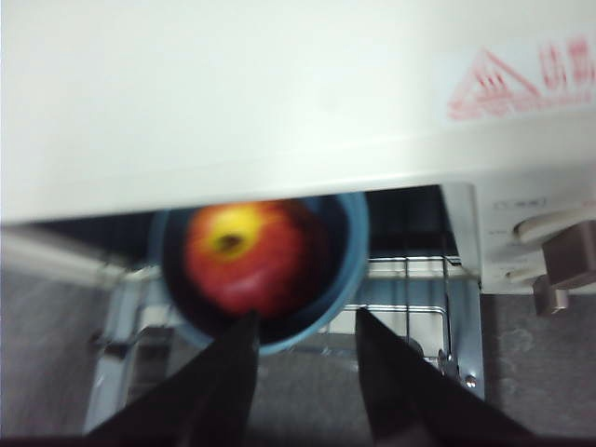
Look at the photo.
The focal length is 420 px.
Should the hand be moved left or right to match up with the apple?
Left.
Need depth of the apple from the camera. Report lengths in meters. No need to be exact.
0.20 m.
